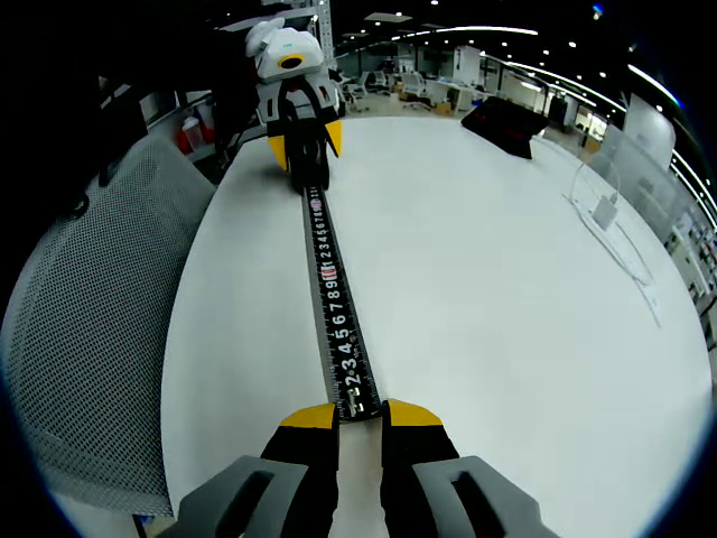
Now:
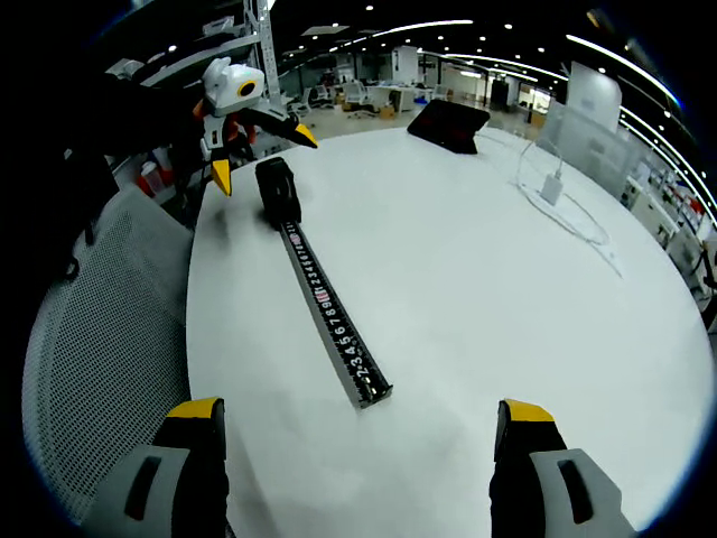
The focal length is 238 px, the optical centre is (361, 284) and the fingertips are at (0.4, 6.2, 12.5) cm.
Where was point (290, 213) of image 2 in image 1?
[317, 177]
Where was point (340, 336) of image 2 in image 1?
[336, 327]
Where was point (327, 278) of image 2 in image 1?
[340, 253]
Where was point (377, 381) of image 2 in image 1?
[368, 396]
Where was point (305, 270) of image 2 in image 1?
[317, 240]
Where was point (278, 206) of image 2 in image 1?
[304, 168]
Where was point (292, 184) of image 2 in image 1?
[323, 146]
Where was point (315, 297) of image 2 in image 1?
[320, 274]
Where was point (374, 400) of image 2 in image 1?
[358, 419]
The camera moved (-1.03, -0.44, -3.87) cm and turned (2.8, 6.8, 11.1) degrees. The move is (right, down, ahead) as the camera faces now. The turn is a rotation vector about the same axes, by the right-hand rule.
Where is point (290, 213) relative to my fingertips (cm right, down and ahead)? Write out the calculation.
Same point in image 1: (317, 177)
Lens distortion: small
With the camera's turn undone = (317, 177) rotated by (-2.8, -6.8, -11.1) degrees = (269, 201)
Shift in x = 269 − 290 = -21 px
Pixels from centre = 269 − 361 = -92 px
Depth = (focal length × move right − pixels from centre × move ahead) ÷ shift = (238 × (-1.03) − (-92) × (-3.87)) ÷ (-21) = (-245.14 − 356.04) ÷ (-21) = -601.18 ÷ (-21) = 28.6 cm
Right of the camera ≈ -9.1 cm
Down from the camera ≈ -9.1 cm
Offset = (right, down, depth) − fingertips = (-9.1, -9.1, 28.6) − (0.4, 6.2, 12.5) = (-9.5, -15.3, 16.1) cm
Between the fingers? no
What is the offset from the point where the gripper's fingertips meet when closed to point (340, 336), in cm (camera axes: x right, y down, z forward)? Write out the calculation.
Same point in image 1: (336, 327)
Lens distortion: small
With the camera's turn undone = (336, 327) rotated by (-2.8, -6.8, -11.1) degrees = (317, 347)
Shift in x = 317 − 340 = -23 px
Pixels from centre = 317 − 361 = -44 px
Depth = (focal length × move right − pixels from centre × move ahead) ÷ shift = (238 × (-1.03) − (-44) × (-3.87)) ÷ (-23) = (-245.14 − 170.28) ÷ (-23) = -415.42 ÷ (-23) = 18.1 cm
Right of the camera ≈ -1.6 cm
Down from the camera ≈ 4.1 cm
Offset = (right, down, depth) − fingertips = (-1.6, 4.1, 18.1) − (0.4, 6.2, 12.5) = (-2.0, -2.1, 5.6) cm
Between the fingers? no
